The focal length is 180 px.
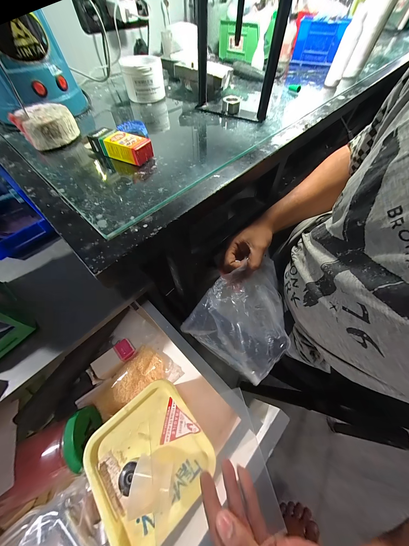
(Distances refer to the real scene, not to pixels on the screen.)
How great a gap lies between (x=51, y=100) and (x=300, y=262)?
0.56 metres

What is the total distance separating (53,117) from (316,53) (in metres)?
0.78

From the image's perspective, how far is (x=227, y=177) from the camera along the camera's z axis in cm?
27.1

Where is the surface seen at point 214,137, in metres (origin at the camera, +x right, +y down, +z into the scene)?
(0.019, -0.252, 0.332)

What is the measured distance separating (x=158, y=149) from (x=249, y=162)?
15.09 inches

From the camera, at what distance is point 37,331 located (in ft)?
1.08

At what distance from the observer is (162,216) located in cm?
23.1

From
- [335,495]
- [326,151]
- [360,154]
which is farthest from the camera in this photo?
[335,495]

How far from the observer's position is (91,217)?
226 millimetres

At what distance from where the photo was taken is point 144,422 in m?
0.32

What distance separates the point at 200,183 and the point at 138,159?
0.354 feet

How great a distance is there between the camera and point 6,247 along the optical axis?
0.39 meters

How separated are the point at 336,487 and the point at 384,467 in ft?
0.64

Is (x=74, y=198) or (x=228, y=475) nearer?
(x=228, y=475)

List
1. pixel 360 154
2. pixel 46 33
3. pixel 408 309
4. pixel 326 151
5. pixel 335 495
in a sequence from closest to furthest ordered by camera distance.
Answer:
pixel 408 309, pixel 360 154, pixel 46 33, pixel 326 151, pixel 335 495

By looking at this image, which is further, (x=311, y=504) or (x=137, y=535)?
(x=311, y=504)

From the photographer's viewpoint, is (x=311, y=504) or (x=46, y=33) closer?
(x=46, y=33)

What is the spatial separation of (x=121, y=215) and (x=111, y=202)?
30 millimetres

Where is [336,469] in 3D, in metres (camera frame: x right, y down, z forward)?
(0.507, 0.751, 0.680)

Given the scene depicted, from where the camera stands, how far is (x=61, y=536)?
0.833 ft

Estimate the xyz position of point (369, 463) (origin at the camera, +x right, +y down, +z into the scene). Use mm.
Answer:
(628, 722, 675)

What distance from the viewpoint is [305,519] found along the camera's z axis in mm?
493

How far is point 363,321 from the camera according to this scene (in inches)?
7.24
